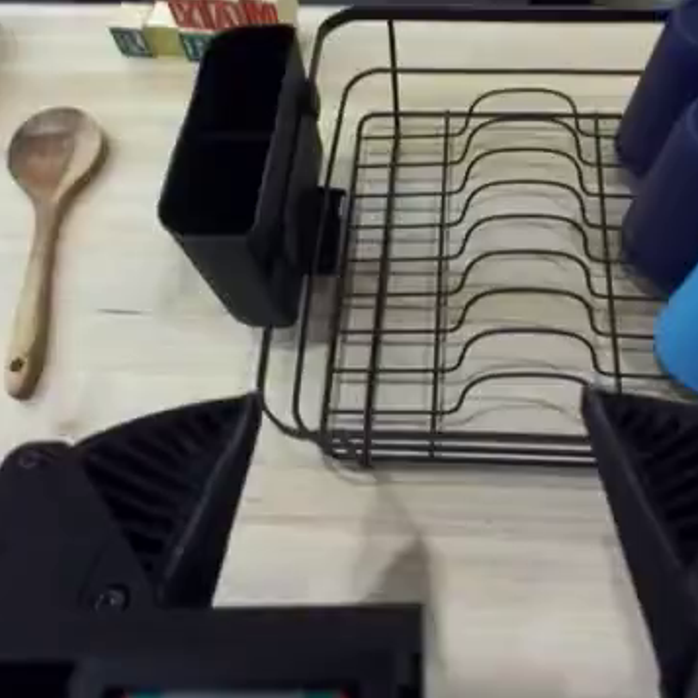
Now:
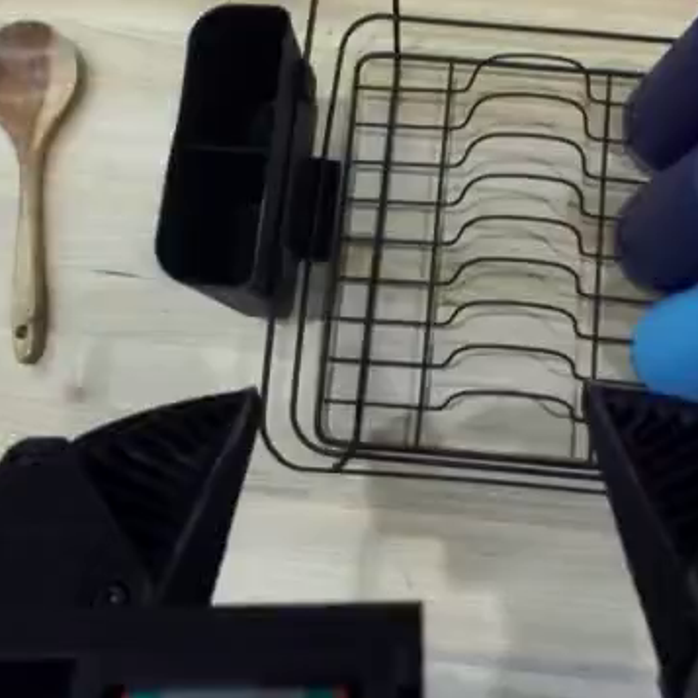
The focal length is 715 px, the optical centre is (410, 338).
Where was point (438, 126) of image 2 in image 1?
[438, 162]
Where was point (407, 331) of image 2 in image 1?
[417, 340]
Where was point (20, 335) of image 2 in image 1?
[14, 369]
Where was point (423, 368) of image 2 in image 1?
[434, 372]
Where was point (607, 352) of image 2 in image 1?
[627, 348]
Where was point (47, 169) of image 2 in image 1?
[63, 223]
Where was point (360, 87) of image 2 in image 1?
[362, 137]
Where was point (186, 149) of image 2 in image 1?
[192, 141]
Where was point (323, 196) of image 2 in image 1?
[327, 216]
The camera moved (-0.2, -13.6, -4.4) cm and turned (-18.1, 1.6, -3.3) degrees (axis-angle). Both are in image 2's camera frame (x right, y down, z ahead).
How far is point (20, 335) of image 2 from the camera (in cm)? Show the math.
Match in image 1: (14, 369)
Lens distortion: small
Without the rotation = (14, 369) rotated by (18.1, -1.6, 3.3) degrees = (-25, 111)
Disparity in y = 111 - 335 = -224 px
Pixels from centre = 111 - 338 = -227 px
Depth = (focal length * move down - pixels from centre * move ahead) / disparity = (715 * (-13.6) - (-227) * (-4.4)) / (-224) = (-9724 - 998.8) / (-224) = -10722.8 / (-224) = 47.9 cm
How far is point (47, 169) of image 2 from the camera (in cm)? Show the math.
Match in image 1: (63, 223)
Lens distortion: small
Without the rotation = (63, 223) rotated by (18.1, -1.6, 3.3) degrees = (11, -58)
Disparity in y = -58 - 169 = -227 px
Pixels from centre = -58 - 338 = -396 px
Depth = (focal length * move down - pixels from centre * move ahead) / disparity = (715 * (-13.6) - (-396) * (-4.4)) / (-227) = (-9724 - 1742.4) / (-227) = -11466.4 / (-227) = 50.5 cm
